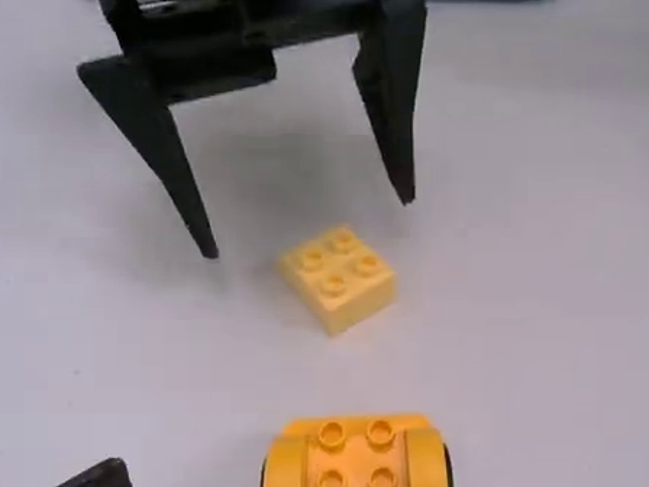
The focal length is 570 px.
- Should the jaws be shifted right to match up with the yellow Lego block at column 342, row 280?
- No.
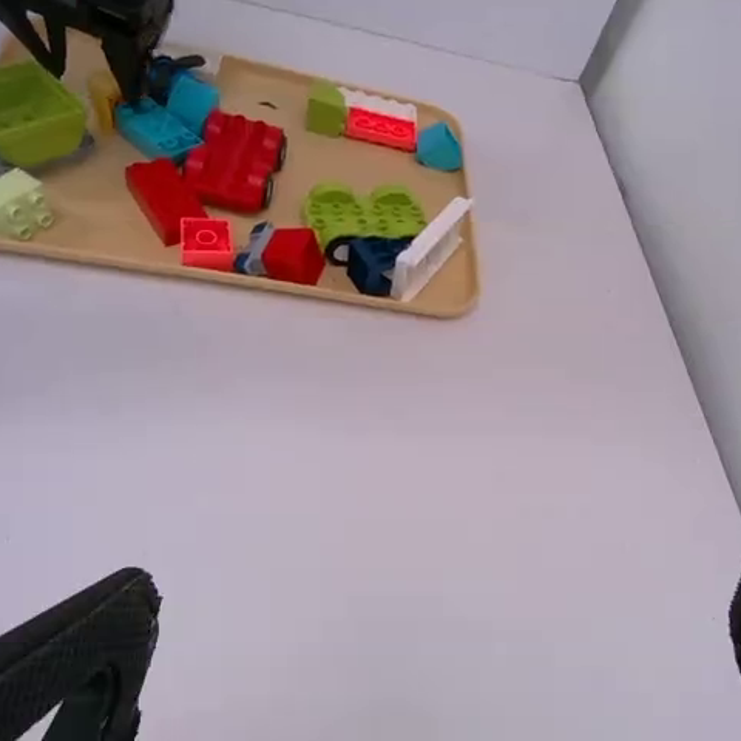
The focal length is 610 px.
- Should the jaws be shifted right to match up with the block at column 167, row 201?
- No.
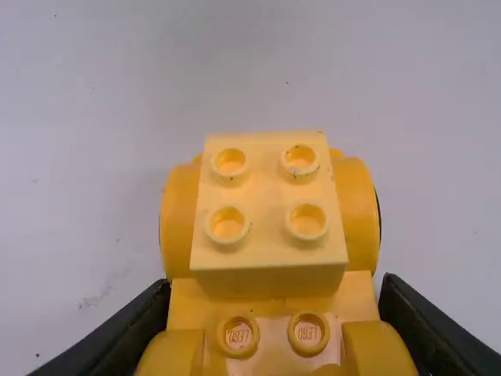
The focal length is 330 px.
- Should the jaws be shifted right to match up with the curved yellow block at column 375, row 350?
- Yes.
